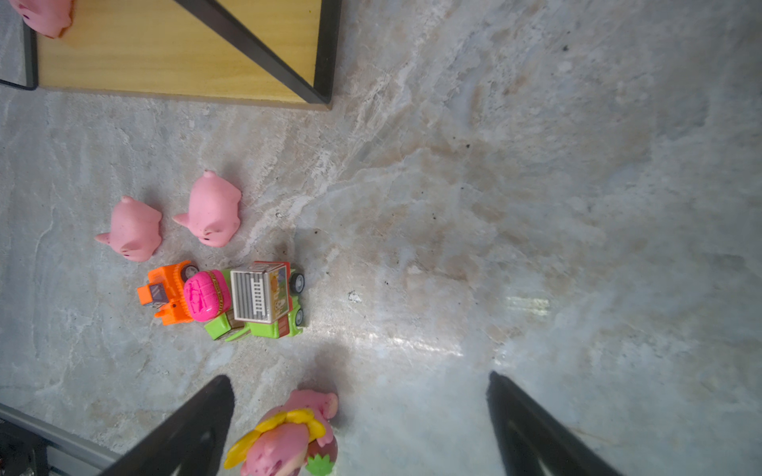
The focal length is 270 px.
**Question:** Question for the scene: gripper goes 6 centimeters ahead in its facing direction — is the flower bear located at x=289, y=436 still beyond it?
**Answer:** no

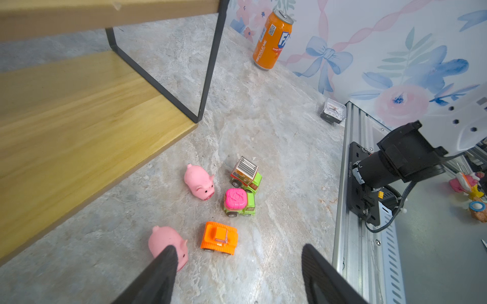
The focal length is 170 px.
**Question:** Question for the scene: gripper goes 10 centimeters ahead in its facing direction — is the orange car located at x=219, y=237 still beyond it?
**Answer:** no

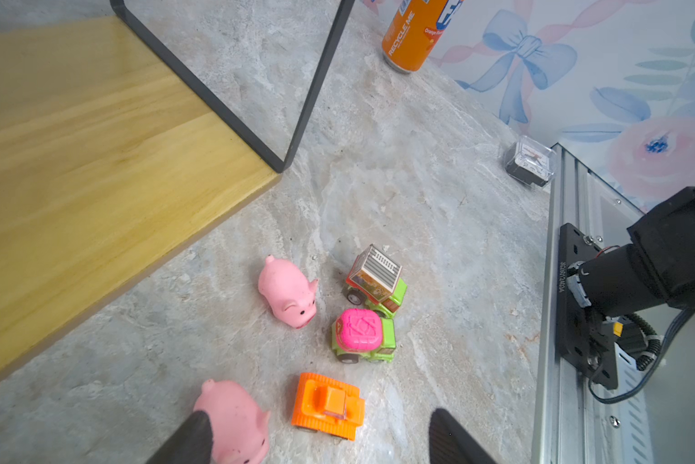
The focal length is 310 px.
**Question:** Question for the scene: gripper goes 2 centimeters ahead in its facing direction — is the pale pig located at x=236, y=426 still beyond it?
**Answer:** yes

